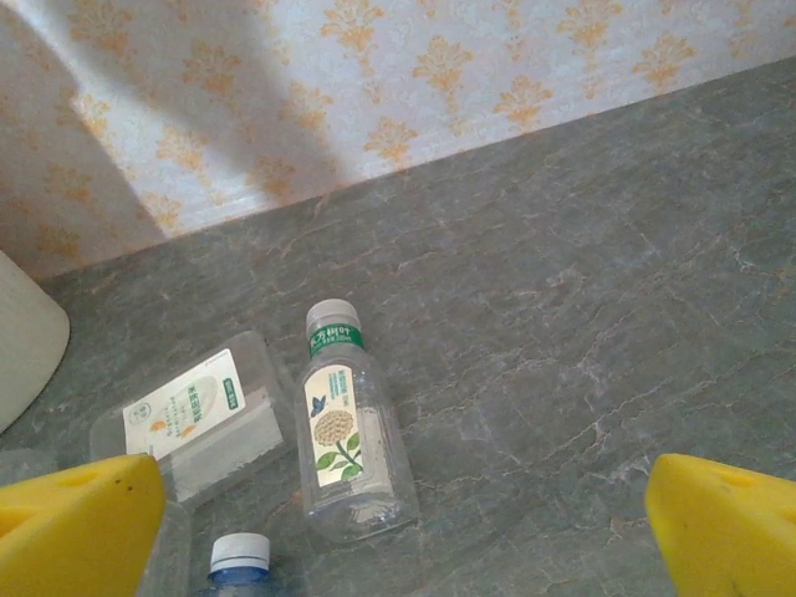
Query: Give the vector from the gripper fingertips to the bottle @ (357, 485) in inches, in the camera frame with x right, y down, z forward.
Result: (-1.0, 2.6, 6.5)
